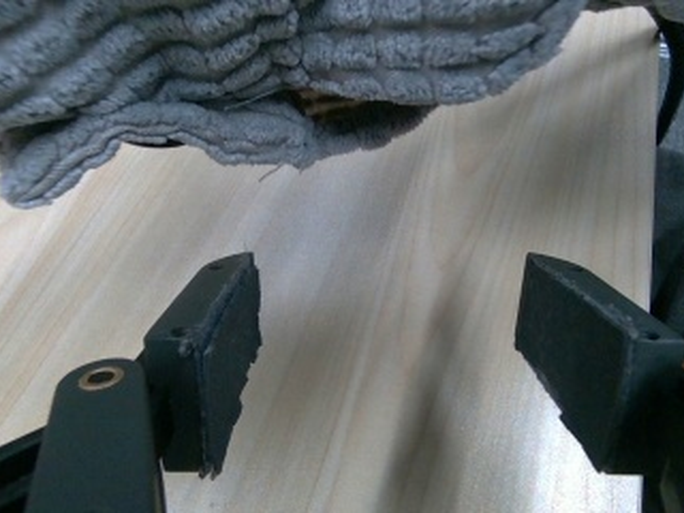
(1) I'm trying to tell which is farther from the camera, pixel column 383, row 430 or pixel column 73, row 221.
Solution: pixel column 73, row 221
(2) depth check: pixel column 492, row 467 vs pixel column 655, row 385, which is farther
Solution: pixel column 492, row 467
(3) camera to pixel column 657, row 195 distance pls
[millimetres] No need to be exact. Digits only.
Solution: 265
